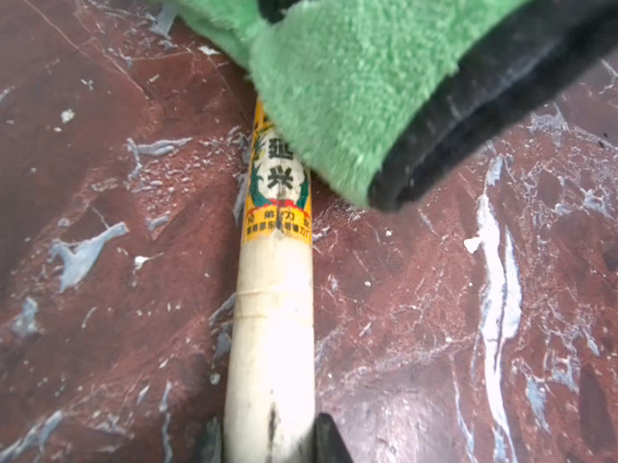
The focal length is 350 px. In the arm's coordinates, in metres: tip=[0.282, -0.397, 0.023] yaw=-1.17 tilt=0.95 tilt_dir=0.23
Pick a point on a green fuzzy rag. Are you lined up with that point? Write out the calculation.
Green fuzzy rag: at (391, 79)
Spot straight below the gripper: (268, 428)
Gap right in the picture: about 0.018 m
Gap up in the picture: about 0.072 m
Picture right, in the arm's axes = (cos(yaw), sin(yaw)) = (cos(-1.17), sin(-1.17)) = (0.390, -0.921)
Picture up, in the arm's axes = (-sin(yaw), cos(yaw)) = (0.921, 0.390)
Move = gap right * picture right + gap up * picture up = 0.018 * (0.390, -0.921) + 0.072 * (0.921, 0.390) = (0.073, 0.012) m
New position = tip + move = (0.282, -0.397) + (0.073, 0.012) = (0.355, -0.385) m
Length of the move = sqrt(0.073^2 + 0.012^2) = 0.074 m
Lined up (within 0.02 m)? 0.074 >= 0.02, so no
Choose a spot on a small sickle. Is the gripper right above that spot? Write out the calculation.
Small sickle: at (269, 330)
Spot straight below the gripper: (268, 428)
Gap right in the picture: about -0.004 m
Gap up in the picture: about 0.022 m
Picture right, in the arm's axes = (cos(yaw), sin(yaw)) = (cos(-1.17), sin(-1.17)) = (0.390, -0.921)
Picture up, in the arm's axes = (-sin(yaw), cos(yaw)) = (0.921, 0.390)
Move = gap right * picture right + gap up * picture up = -0.004 * (0.390, -0.921) + 0.022 * (0.921, 0.390) = (0.019, 0.012) m
New position = tip + move = (0.282, -0.397) + (0.019, 0.012) = (0.301, -0.385) m
Length of the move = sqrt(0.019^2 + 0.012^2) = 0.022 m
Lined up (within 0.02 m)? 0.022 >= 0.02, so no
